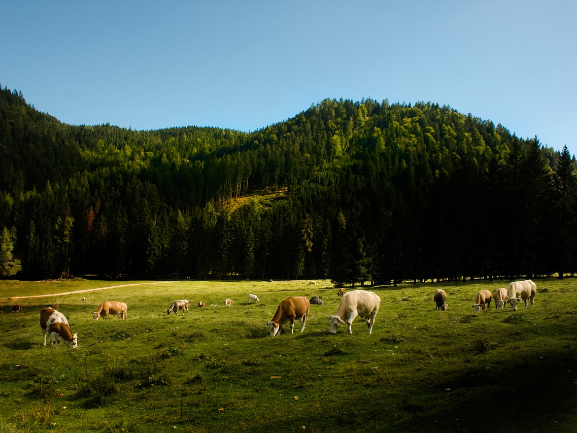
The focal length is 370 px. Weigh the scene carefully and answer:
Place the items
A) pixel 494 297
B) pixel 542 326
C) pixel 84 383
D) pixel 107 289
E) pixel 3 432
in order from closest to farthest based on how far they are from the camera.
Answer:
pixel 3 432 < pixel 84 383 < pixel 542 326 < pixel 494 297 < pixel 107 289

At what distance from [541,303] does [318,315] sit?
1666 centimetres

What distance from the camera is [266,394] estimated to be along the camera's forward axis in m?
12.8

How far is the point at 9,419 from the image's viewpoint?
11.5 m

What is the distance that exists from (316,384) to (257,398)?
85.6 inches

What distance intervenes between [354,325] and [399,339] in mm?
4672

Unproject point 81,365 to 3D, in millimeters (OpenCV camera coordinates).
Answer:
(-10003, 7221, 17575)

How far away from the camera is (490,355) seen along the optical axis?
1519 centimetres

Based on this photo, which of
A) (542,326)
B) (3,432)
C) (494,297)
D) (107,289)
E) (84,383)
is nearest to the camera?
(3,432)

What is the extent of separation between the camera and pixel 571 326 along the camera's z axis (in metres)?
19.3

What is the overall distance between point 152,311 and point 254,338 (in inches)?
932

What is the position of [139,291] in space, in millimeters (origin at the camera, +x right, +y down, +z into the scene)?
(-26813, 13577, 65460)

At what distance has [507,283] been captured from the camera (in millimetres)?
45538

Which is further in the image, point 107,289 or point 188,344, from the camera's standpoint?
point 107,289

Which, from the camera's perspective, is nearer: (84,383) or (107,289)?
(84,383)

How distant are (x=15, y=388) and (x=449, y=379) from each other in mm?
16760

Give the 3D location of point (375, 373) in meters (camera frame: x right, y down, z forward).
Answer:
(3.22, 5.88, 13.81)

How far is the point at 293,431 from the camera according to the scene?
391 inches

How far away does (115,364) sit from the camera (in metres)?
17.3

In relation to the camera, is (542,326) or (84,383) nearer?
(84,383)

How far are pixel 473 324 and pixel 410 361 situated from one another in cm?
851

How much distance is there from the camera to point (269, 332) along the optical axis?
2298 cm

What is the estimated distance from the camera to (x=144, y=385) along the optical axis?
1433 centimetres
